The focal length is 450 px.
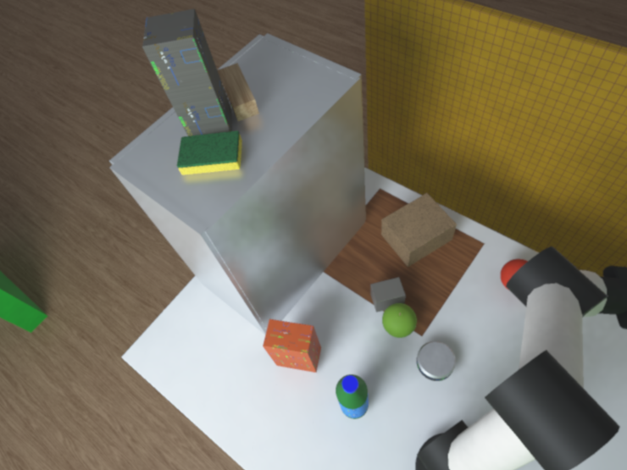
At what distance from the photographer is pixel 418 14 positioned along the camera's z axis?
1.221 metres

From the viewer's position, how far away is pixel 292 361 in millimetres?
1018

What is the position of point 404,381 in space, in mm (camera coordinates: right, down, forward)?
(209, 337, 1041)

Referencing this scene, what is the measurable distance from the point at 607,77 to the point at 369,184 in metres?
0.622

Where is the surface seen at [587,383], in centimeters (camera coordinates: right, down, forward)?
(60.1, 32.5, 99.5)

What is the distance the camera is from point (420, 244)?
1.123m

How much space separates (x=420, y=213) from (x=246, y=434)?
2.218 feet

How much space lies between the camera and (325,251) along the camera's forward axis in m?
1.146

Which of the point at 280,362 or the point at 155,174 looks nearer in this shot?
the point at 155,174

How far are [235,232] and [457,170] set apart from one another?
107.0 cm

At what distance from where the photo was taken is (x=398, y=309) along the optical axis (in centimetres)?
105.3

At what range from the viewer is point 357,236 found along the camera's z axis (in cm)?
124.8

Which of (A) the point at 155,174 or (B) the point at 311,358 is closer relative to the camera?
(A) the point at 155,174

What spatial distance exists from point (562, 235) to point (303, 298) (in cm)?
93.7

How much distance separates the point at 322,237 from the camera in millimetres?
1081

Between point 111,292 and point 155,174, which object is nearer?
point 155,174

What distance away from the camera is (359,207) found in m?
1.177
